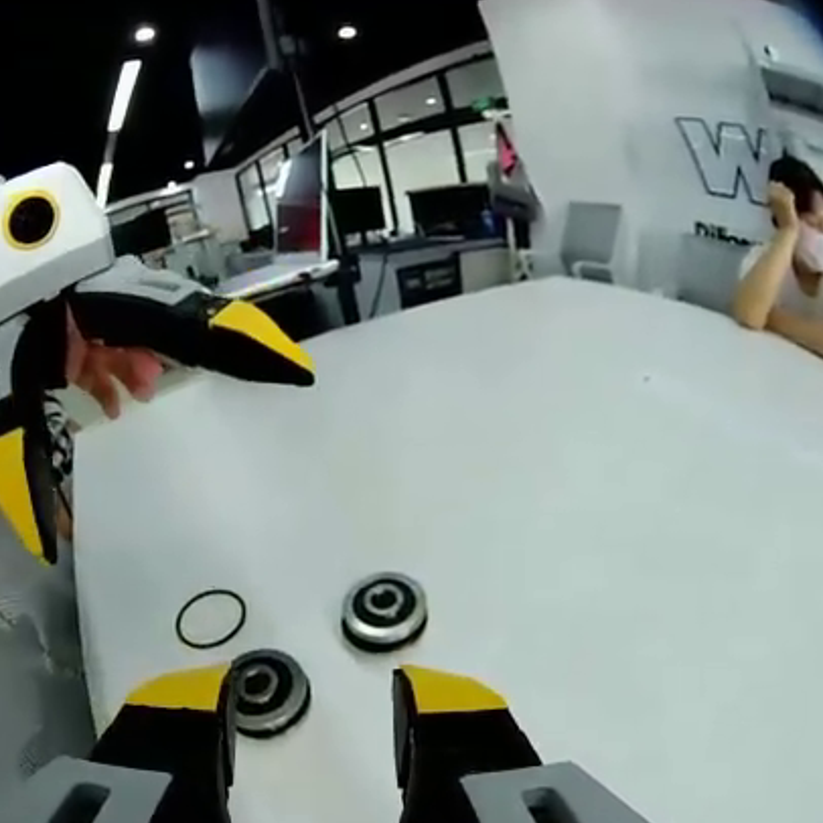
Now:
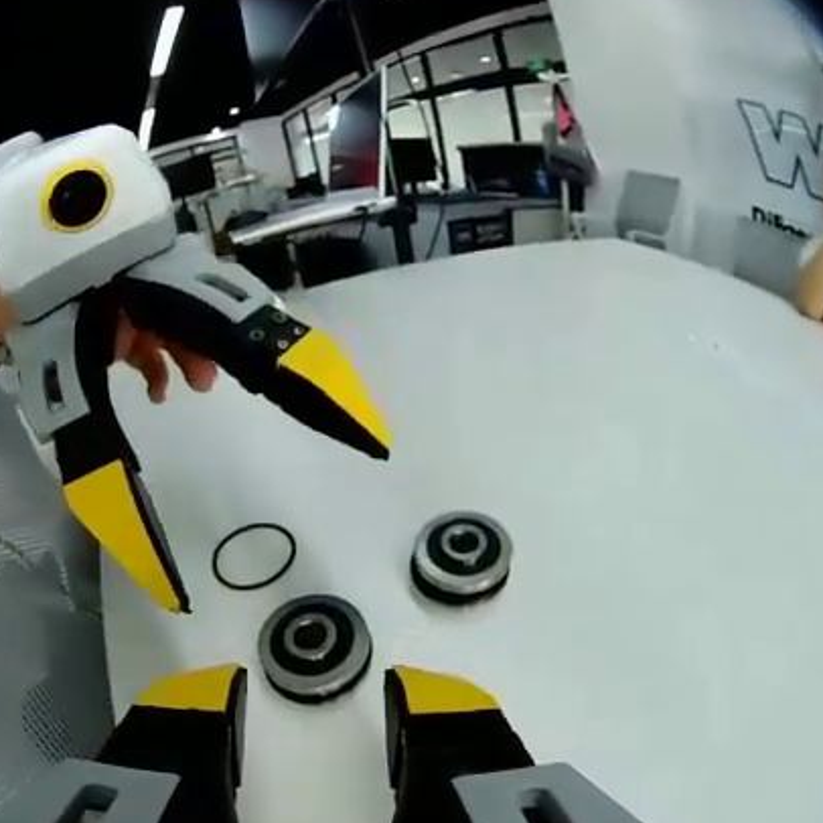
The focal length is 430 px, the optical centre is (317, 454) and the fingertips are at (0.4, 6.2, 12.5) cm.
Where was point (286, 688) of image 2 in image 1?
[240, 725]
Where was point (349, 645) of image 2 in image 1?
[289, 690]
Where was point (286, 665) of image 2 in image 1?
[239, 707]
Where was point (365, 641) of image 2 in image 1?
[303, 686]
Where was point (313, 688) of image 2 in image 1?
[263, 724]
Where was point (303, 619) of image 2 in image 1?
[251, 669]
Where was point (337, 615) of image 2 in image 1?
[279, 666]
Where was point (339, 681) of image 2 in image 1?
[284, 717]
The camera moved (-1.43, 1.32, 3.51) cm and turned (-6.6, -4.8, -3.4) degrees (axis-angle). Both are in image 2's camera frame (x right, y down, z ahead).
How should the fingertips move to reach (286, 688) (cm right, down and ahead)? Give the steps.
Match in image 1: (240, 725)
Lens distortion: too large to triangulate
Estimated depth ≈ 13.6 cm
Right of the camera ≈ -1.1 cm
Down from the camera ≈ 8.3 cm
From the fingertips = (right, down, depth) − fingertips = (-1.1, 8.3, 13.6) − (0.4, 6.2, 12.5) = (-1.5, 2.1, 1.1) cm
Would closing now pinch that exact spot? no
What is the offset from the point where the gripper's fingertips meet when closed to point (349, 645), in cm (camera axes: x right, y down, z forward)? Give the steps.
Match in image 1: (289, 690)
Lens distortion: too large to triangulate
Estimated depth ≈ 14.1 cm
Right of the camera ≈ 1.1 cm
Down from the camera ≈ 6.8 cm
From the fingertips = (right, down, depth) − fingertips = (1.1, 6.8, 14.1) − (0.4, 6.2, 12.5) = (0.7, 0.6, 1.6) cm
Would closing now pinch that exact spot? no
